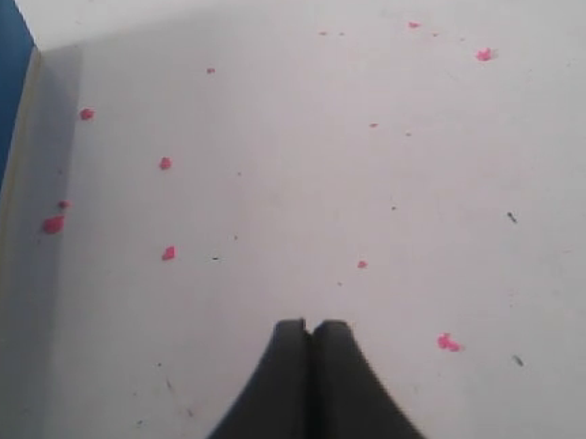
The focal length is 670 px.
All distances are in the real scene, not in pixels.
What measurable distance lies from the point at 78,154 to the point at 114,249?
9.0cm

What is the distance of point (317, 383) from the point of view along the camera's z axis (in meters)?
0.093

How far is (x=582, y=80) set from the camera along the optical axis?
0.355 meters

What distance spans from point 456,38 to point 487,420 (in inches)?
10.01

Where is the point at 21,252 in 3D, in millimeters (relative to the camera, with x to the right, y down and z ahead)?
(-132, 16, 329)

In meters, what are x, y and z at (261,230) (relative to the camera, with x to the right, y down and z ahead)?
(-0.015, 0.005, 0.314)

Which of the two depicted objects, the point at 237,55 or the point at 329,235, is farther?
the point at 237,55

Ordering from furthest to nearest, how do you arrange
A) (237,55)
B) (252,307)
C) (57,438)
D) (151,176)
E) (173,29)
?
(173,29) > (237,55) > (151,176) > (252,307) > (57,438)

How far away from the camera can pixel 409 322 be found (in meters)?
0.262

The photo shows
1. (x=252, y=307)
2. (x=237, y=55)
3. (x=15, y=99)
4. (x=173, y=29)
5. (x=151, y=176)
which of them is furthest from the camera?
(x=173, y=29)

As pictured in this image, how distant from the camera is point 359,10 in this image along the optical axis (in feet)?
1.490

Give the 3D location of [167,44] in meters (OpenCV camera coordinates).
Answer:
(-0.088, -0.123, 0.468)

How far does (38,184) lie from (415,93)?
0.214m

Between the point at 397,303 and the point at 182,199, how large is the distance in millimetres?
128

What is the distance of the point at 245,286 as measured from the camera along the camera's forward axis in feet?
0.951

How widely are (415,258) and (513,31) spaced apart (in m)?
0.191

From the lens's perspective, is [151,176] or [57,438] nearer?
[57,438]

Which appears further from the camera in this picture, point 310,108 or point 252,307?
point 310,108

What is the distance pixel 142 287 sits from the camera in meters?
0.299

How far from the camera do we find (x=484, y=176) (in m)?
0.315

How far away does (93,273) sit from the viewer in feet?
1.018

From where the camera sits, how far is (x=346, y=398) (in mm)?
89

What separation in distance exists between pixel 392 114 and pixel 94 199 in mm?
165
